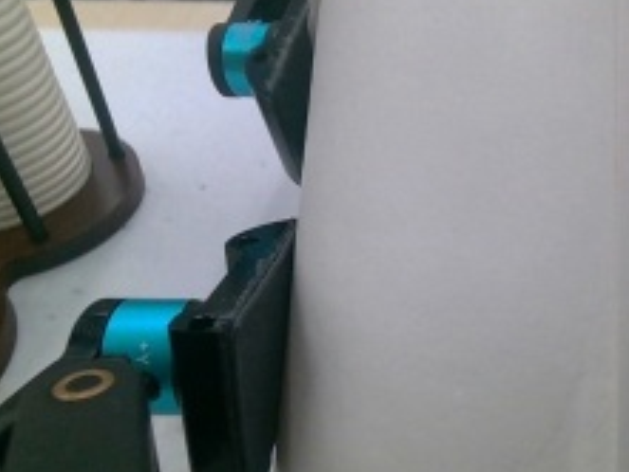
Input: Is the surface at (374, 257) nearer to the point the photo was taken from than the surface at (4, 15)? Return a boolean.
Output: true
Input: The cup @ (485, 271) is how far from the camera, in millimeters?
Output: 79
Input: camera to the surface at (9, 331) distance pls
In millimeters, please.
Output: 247
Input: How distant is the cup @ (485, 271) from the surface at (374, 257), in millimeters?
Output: 15
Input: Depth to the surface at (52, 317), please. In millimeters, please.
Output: 260
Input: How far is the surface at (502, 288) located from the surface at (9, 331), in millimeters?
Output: 218
